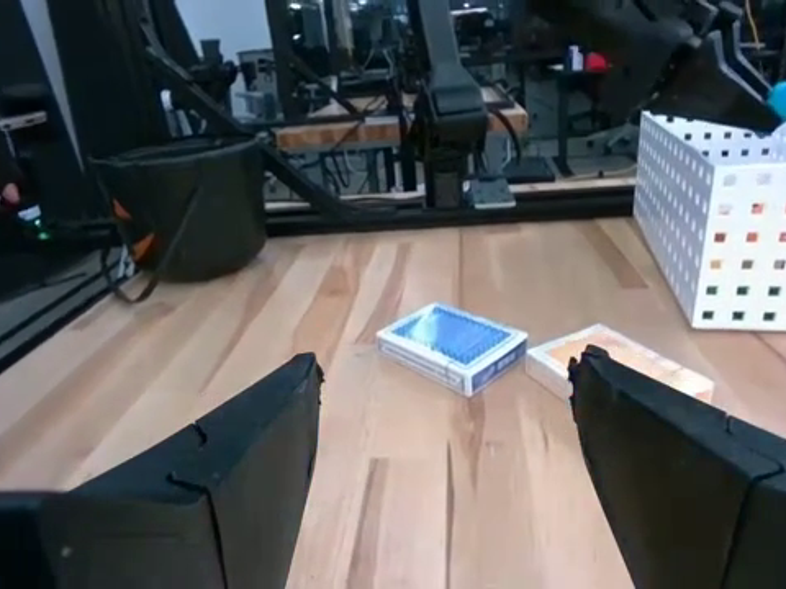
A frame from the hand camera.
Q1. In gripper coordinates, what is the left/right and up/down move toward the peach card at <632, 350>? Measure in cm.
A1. Right: 13.6 cm / down: 10.1 cm

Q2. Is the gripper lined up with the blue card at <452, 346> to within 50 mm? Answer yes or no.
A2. No

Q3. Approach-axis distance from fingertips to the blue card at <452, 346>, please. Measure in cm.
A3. About 24.2 cm

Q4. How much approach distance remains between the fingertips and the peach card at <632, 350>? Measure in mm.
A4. About 214 mm

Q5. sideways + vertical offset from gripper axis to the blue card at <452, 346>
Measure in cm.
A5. Right: 2.3 cm / down: 11.2 cm

